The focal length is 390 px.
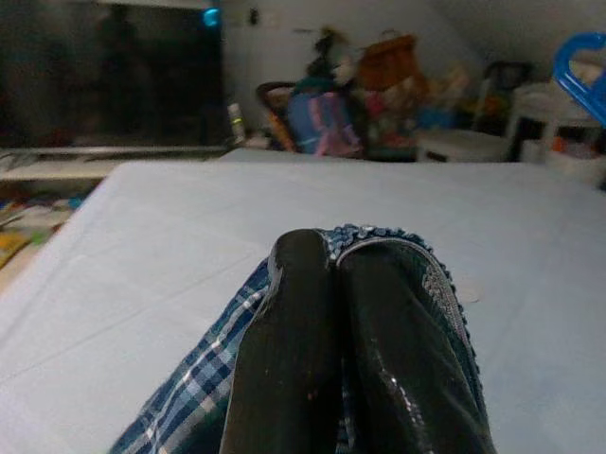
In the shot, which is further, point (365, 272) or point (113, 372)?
point (113, 372)

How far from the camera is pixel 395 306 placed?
0.065 metres

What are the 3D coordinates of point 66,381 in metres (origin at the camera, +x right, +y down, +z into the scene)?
(-0.140, 0.090, 0.223)

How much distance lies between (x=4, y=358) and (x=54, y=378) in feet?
0.128

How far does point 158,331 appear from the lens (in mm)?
266

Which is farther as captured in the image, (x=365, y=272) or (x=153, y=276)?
(x=153, y=276)

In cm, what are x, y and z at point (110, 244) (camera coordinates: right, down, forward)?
(-18.6, 1.6, 36.6)

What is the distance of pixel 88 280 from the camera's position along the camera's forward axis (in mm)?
311

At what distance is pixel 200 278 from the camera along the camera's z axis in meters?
0.326

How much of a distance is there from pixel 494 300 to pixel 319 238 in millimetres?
268

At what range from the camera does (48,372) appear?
22.8cm

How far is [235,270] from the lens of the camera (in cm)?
34.0

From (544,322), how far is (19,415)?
13.44 inches

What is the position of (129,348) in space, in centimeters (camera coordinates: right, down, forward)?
(-11.5, 7.9, 25.0)

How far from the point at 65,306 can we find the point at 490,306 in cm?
32.0

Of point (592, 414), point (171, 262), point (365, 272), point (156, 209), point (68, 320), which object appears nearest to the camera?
point (365, 272)

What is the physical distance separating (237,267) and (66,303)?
0.132 m

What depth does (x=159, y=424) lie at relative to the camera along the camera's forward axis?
3.65 inches

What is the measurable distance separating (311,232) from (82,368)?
215 mm

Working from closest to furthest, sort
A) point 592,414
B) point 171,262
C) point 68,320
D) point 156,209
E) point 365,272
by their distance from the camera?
point 365,272, point 592,414, point 68,320, point 171,262, point 156,209

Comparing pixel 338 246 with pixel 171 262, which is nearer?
pixel 338 246

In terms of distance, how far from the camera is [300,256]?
0.264 feet

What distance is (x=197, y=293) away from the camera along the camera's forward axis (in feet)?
1.007
